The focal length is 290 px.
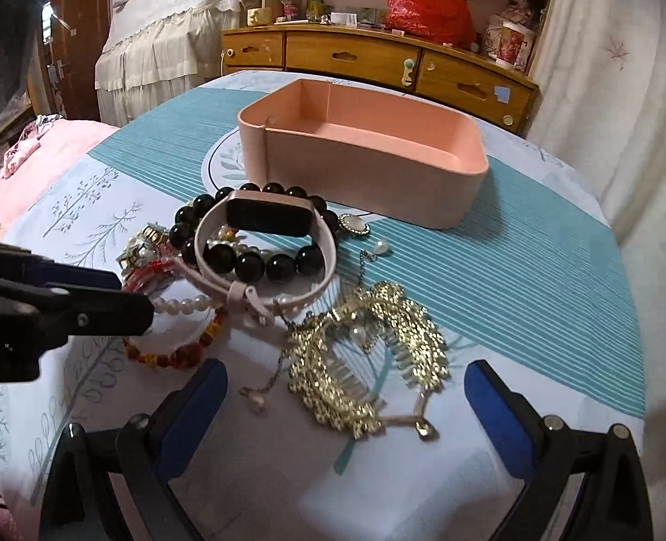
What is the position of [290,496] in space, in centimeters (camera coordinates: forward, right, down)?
(8.4, -1.8, 8.7)

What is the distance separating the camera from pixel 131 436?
0.178ft

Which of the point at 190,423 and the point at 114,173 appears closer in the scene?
the point at 190,423

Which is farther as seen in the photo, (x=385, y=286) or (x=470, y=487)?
(x=385, y=286)

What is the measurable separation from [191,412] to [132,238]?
0.12 m

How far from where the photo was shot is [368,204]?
7.00 inches

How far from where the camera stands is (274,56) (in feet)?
2.70

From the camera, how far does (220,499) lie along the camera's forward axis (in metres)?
0.08

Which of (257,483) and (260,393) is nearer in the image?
(257,483)

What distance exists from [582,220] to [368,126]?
25.0cm

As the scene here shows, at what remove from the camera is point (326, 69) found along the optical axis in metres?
0.79

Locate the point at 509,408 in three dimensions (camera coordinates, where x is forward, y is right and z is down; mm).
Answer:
(68, 55, 43)

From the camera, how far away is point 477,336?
0.13 metres

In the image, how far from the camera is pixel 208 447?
93mm

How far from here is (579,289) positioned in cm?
15.4

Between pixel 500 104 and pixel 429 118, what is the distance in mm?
628

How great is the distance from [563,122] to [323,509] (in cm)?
60.1

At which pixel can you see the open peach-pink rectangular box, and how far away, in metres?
[364,164], 0.157 metres
